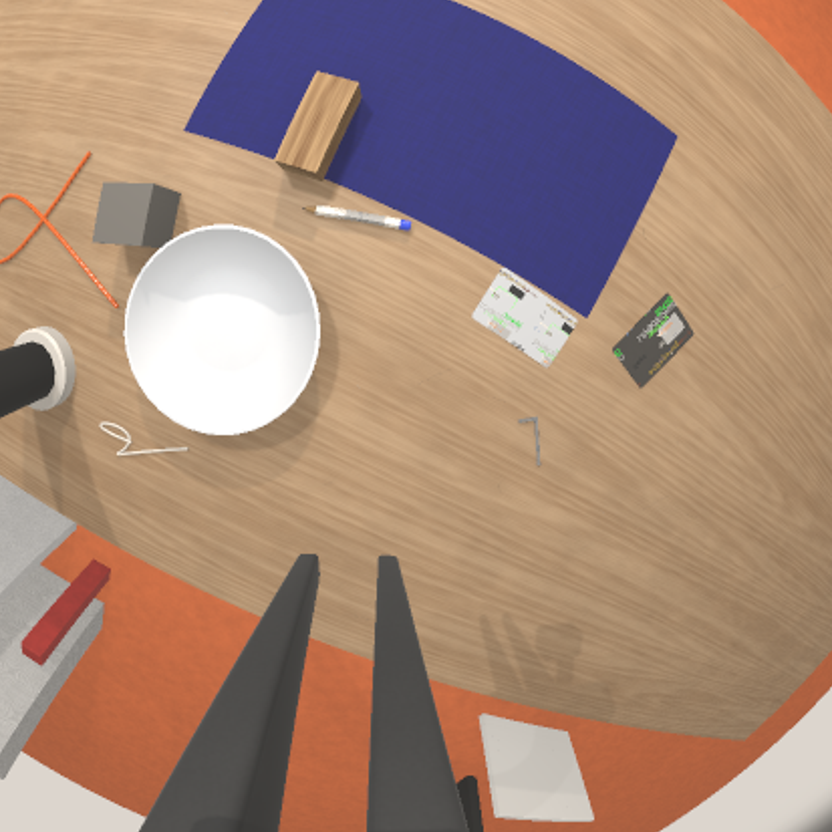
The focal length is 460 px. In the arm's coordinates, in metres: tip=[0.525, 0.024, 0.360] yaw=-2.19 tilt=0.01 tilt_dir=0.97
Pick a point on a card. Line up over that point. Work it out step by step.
Card: pixel (524, 317)
Going straight down, the gripper lands at: (380, 362)
Gap right in the image ≈ 0.127 m
Gap up in the image ≈ 0.045 m
Image right, in the arm's axes = (cos(yaw), sin(yaw)) = (cos(-2.19), sin(-2.19)) = (-0.580, -0.814)
Image up, in the arm's axes = (-sin(yaw), cos(yaw)) = (0.814, -0.580)
Move = gap right * image right + gap up * image up = 0.127 * (-0.580, -0.814) + 0.045 * (0.814, -0.580) = (-0.037, -0.129) m
Target = tip + move = (0.525, 0.024) + (-0.037, -0.129) = (0.488, -0.105) m
Distance to move = sqrt((-0.037)^2 + (-0.129)^2) = 0.134 m
Lined up to begin with (within 0.02 m)? 0.134 >= 0.02, so no
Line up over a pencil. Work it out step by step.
Pencil: pixel (359, 216)
Going straight down, the gripper lands at: (380, 362)
Gap right in the image ≈ -0.017 m
Gap up in the image ≈ 0.129 m
Image right, in the arm's axes = (cos(yaw), sin(yaw)) = (cos(-2.19), sin(-2.19)) = (-0.580, -0.814)
Image up, in the arm's axes = (-sin(yaw), cos(yaw)) = (0.814, -0.580)
Move = gap right * image right + gap up * image up = -0.017 * (-0.580, -0.814) + 0.129 * (0.814, -0.580) = (0.115, -0.061) m
Target = tip + move = (0.525, 0.024) + (0.115, -0.061) = (0.640, -0.037) m
Distance to move = sqrt(0.115^2 + (-0.061)^2) = 0.130 m
Lined up to begin with (within 0.02 m)? 0.130 >= 0.02, so no
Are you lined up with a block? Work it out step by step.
Block: pixel (319, 125)
Going straight down, the gripper lands at: (380, 362)
Gap right in the image ≈ -0.047 m
Gap up in the image ≈ 0.204 m
Image right, in the arm's axes = (cos(yaw), sin(yaw)) = (cos(-2.19), sin(-2.19)) = (-0.580, -0.814)
Image up, in the arm's axes = (-sin(yaw), cos(yaw)) = (0.814, -0.580)
Move = gap right * image right + gap up * image up = -0.047 * (-0.580, -0.814) + 0.204 * (0.814, -0.580) = (0.193, -0.080) m
Target = tip + move = (0.525, 0.024) + (0.193, -0.080) = (0.718, -0.056) m
Distance to move = sqrt(0.193^2 + (-0.080)^2) = 0.209 m
Lined up (within 0.02 m)? 0.209 >= 0.02, so no
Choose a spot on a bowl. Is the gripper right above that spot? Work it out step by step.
Bowl: pixel (222, 329)
Going straight down, the gripper lands at: (380, 362)
Gap right in the image ≈ -0.142 m
Gap up in the image ≈ 0.036 m
Image right, in the arm's axes = (cos(yaw), sin(yaw)) = (cos(-2.19), sin(-2.19)) = (-0.580, -0.814)
Image up, in the arm's axes = (-sin(yaw), cos(yaw)) = (0.814, -0.580)
Move = gap right * image right + gap up * image up = -0.142 * (-0.580, -0.814) + 0.036 * (0.814, -0.580) = (0.112, 0.095) m
Target = tip + move = (0.525, 0.024) + (0.112, 0.095) = (0.637, 0.119) m
Distance to move = sqrt(0.112^2 + 0.095^2) = 0.147 m
Lined up (within 0.02 m)? 0.147 >= 0.02, so no
